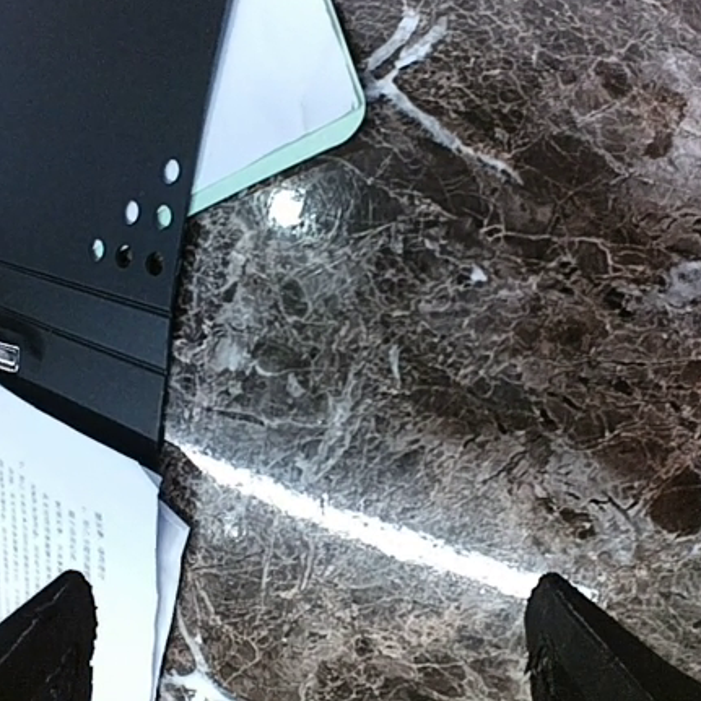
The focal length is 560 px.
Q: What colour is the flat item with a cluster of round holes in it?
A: The flat item with the round holes is black.
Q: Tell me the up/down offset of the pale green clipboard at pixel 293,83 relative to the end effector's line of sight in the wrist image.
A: I'd say 8.6 centimetres up.
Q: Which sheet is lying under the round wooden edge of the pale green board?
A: The pale green board's edge isn't wooden; it looks like smooth plastic, and a white sheet lies on top of it.
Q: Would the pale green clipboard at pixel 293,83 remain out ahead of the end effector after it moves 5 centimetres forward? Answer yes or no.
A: yes
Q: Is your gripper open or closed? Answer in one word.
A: Open
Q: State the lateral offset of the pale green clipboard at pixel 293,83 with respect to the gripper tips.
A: My estimate is 0.6 centimetres to the left.
